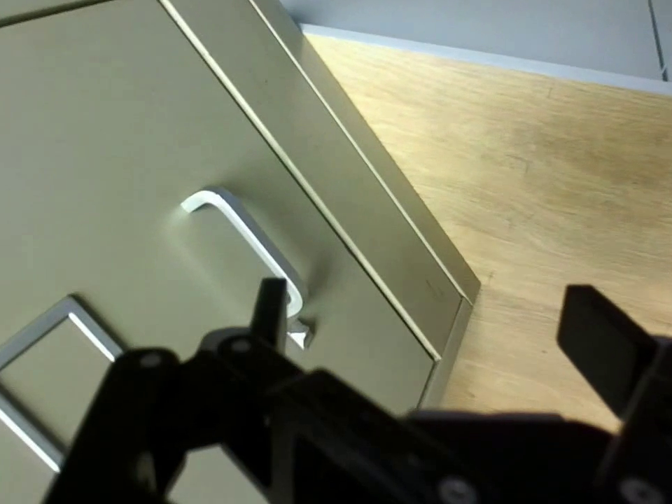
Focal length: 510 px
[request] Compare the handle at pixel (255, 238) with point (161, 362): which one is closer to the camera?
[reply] point (161, 362)
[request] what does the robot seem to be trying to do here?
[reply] it looks like it's reaching for the handle on a metal cabinet, probably to pull it open.
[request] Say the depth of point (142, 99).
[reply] 30.3 centimetres
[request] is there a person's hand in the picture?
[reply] no, there's no hand in view.
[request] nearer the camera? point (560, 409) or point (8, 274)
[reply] point (8, 274)
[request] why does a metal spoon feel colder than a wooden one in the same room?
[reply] metal conducts heat away from your skin faster than wood does, so it feels colder even at the same temperature.
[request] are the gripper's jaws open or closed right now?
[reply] the gripper is open, with its two black fingers spread wide apart.
